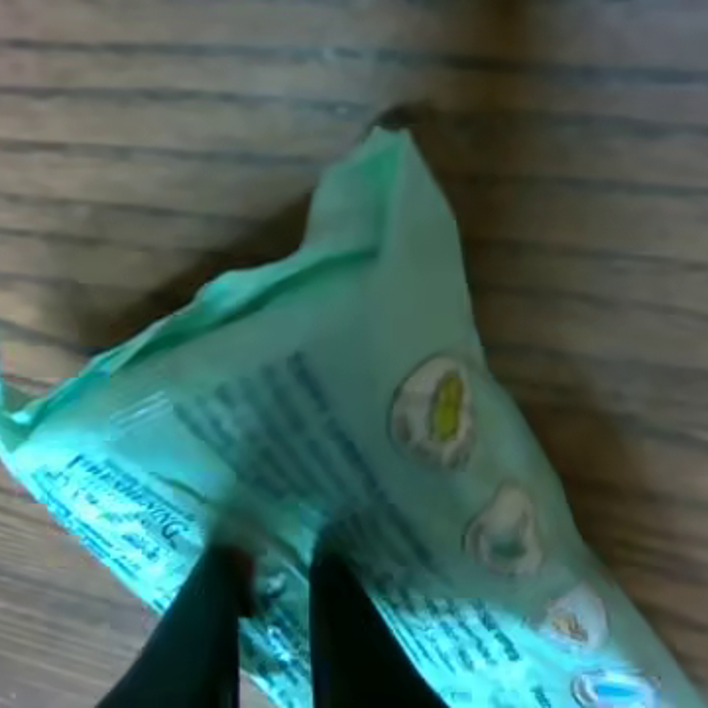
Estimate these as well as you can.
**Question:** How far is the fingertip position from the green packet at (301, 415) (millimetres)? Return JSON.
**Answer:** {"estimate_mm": 30}

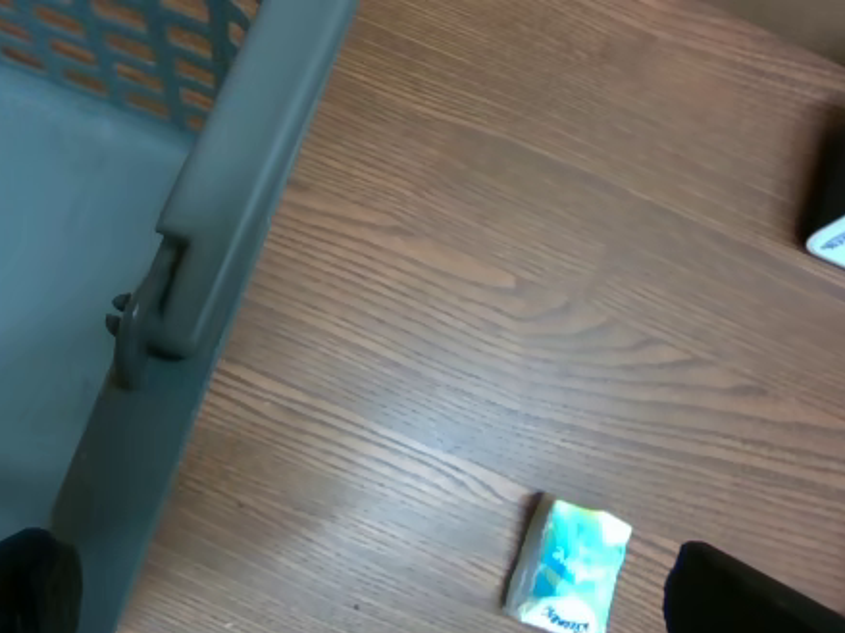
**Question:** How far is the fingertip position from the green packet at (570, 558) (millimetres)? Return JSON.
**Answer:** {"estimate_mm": 294}

